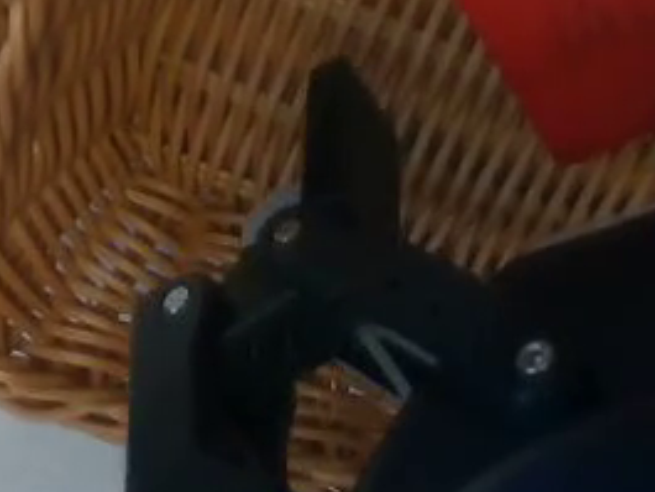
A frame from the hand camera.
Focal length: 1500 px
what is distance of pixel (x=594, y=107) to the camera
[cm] 23 cm
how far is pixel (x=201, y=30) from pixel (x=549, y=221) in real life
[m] 0.09 m
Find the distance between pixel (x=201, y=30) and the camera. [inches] 12 in
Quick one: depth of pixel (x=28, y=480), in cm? 44 cm
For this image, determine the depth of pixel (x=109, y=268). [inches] 13 in
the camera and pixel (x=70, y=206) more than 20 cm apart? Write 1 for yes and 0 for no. 1
